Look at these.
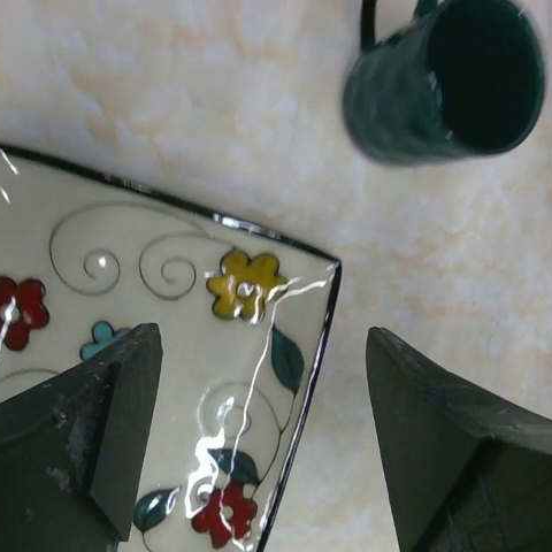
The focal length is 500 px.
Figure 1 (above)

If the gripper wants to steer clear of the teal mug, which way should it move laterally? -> left
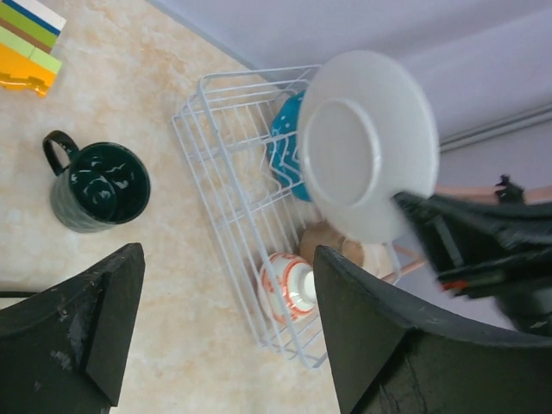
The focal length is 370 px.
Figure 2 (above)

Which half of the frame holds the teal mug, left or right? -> left
